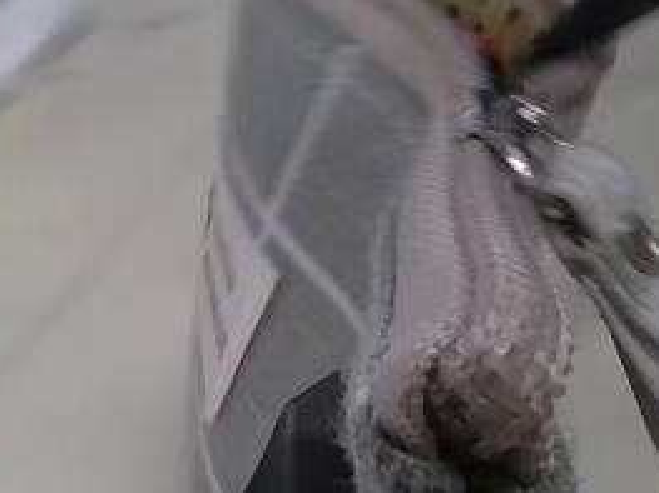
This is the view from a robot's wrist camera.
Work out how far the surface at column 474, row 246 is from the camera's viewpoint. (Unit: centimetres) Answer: roughly 7.0 centimeters
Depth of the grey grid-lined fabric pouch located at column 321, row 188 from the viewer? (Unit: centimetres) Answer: roughly 12.8 centimeters
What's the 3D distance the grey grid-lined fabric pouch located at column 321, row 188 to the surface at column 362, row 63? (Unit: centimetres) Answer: roughly 1.7 centimeters
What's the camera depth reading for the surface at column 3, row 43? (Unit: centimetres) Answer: roughly 51.0 centimeters
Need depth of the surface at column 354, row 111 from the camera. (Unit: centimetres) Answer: roughly 12.3 centimeters
